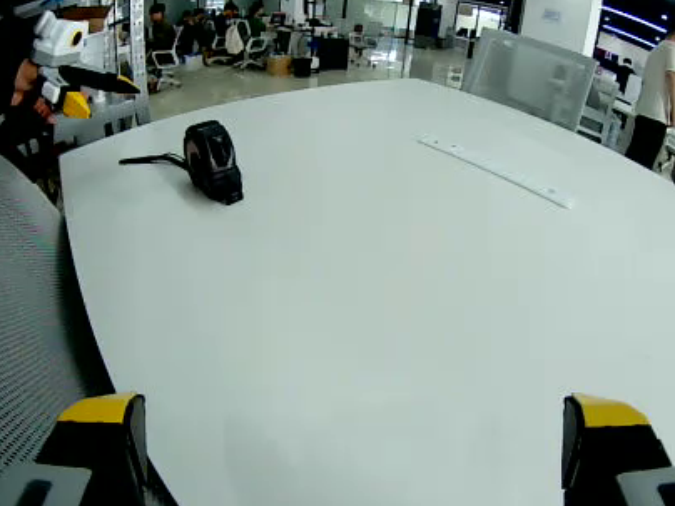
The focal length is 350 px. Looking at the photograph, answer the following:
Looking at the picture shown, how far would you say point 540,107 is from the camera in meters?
1.007

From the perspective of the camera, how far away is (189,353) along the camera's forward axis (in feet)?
0.813

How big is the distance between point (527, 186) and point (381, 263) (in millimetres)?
349

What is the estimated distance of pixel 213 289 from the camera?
0.303 meters

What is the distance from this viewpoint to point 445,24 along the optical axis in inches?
199.09

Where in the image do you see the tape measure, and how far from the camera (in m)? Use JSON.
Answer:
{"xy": [211, 159], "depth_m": 0.386}

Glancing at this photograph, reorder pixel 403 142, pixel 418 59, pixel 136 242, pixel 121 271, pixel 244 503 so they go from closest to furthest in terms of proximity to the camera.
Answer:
pixel 244 503 → pixel 121 271 → pixel 136 242 → pixel 403 142 → pixel 418 59

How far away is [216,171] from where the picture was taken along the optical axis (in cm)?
39.1

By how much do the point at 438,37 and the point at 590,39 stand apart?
8.530 feet

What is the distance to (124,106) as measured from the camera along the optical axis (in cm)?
96.9

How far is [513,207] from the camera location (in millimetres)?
462

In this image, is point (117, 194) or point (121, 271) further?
point (117, 194)

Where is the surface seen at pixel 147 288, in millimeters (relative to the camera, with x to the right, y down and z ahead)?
(-176, 34, 296)

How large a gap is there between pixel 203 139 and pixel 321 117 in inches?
15.24

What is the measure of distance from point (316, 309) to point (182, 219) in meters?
0.205

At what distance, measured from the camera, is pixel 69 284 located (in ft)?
0.992

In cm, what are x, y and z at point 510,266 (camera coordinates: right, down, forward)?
(18.9, 1.6, 35.7)

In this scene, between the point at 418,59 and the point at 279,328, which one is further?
the point at 418,59
